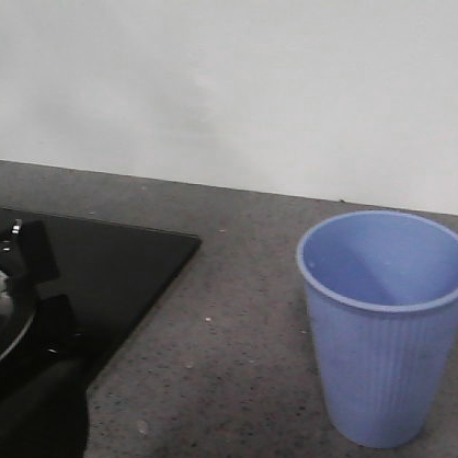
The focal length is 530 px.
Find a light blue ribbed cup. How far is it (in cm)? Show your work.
Position in the image: (389, 276)
Opposite edges: (376, 211), (420, 430)
Size in pixels = √((420 - 376)² + (430 - 211)²) = 223 px
Actual size ≈ 11.8 cm
Depth = focal length × actual size / size in pixels = 530 × 11.8 / 223 = 28.0 cm
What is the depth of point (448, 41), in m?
0.416
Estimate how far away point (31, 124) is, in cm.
57.8
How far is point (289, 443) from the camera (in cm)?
29.1
